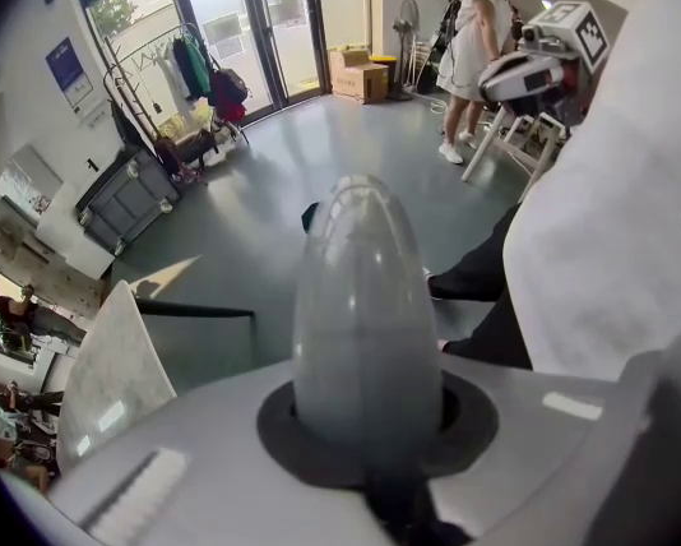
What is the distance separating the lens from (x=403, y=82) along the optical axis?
2011mm

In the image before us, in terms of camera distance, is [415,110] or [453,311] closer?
[453,311]

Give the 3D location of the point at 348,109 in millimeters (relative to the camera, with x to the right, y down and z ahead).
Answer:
(55, -2052, 1933)

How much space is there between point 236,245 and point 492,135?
183.1cm

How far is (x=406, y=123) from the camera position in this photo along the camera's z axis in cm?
164.5

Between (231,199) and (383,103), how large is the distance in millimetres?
2191

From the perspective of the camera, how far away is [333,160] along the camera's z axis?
149.8 cm

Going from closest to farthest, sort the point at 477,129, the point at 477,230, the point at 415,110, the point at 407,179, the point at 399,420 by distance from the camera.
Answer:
the point at 399,420, the point at 477,230, the point at 407,179, the point at 477,129, the point at 415,110

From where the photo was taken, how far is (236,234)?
1.311 metres

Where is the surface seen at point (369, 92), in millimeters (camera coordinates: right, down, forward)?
(310, -2297, 1836)

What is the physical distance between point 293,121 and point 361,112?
0.840 meters

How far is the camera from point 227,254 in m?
1.249

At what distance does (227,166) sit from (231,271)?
1327mm

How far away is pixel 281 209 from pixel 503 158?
2060 millimetres

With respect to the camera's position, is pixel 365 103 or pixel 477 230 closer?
pixel 477 230

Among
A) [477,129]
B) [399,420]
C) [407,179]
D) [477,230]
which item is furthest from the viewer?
[477,129]

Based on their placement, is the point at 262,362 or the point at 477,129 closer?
the point at 262,362

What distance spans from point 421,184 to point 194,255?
70.35 inches

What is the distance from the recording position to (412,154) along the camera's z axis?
140.3 cm

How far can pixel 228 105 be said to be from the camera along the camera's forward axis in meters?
1.474

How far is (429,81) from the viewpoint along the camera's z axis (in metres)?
1.878

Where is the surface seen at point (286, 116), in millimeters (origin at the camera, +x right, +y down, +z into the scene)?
(-777, -2043, 2068)

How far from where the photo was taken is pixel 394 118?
67.64 inches
